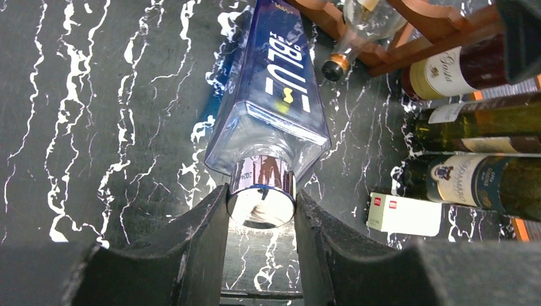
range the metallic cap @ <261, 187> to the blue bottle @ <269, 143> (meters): 0.03
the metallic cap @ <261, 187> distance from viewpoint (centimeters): 12
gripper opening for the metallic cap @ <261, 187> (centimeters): 3
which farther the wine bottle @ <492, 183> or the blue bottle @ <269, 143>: wine bottle
